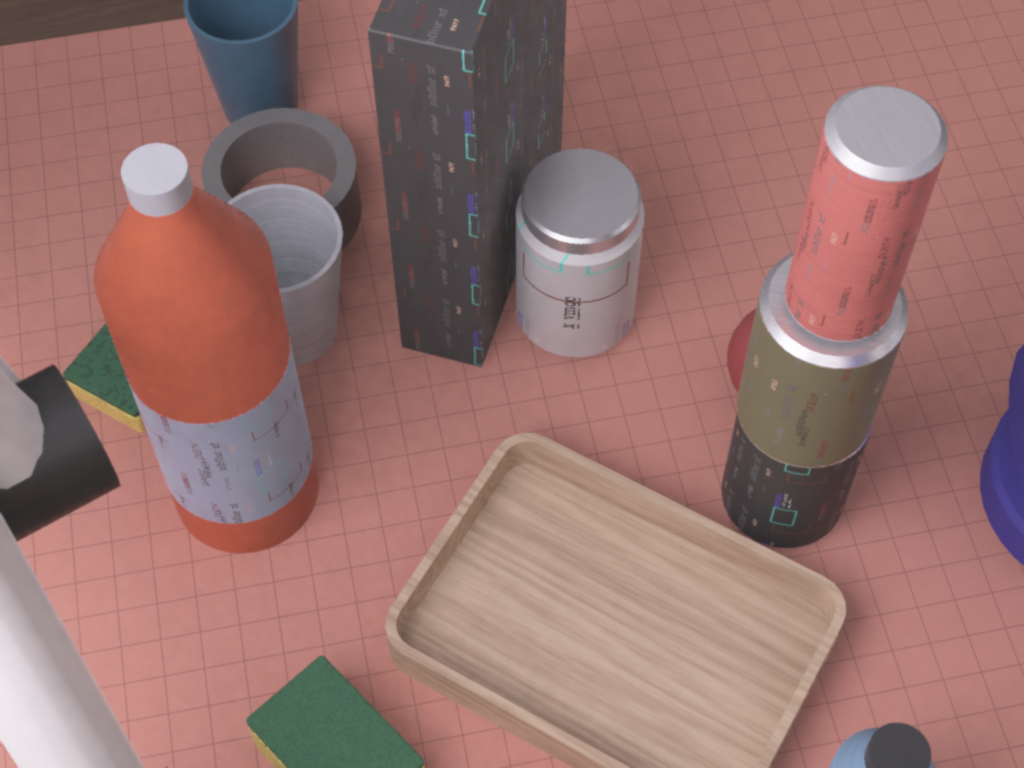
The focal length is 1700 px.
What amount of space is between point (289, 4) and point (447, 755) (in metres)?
0.51

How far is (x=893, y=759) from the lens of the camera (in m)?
0.81

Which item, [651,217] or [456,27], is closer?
[456,27]

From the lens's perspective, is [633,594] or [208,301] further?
[633,594]

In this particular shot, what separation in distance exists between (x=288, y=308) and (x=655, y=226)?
27.0cm

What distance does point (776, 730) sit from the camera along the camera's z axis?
92.4cm

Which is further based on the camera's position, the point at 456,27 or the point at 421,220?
the point at 421,220

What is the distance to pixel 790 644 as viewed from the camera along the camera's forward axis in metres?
0.98

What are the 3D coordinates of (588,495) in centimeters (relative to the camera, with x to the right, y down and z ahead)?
(4.6, 6.8, 103.1)

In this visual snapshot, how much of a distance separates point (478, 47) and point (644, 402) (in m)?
0.30

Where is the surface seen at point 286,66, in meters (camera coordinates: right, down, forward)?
(-0.150, -0.212, 1.133)

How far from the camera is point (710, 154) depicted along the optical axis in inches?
46.11

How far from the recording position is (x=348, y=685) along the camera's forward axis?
3.043 ft

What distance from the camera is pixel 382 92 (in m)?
0.88

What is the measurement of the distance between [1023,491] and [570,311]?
288mm

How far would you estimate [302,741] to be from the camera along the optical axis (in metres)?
0.91

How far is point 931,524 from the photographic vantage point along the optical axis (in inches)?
40.29

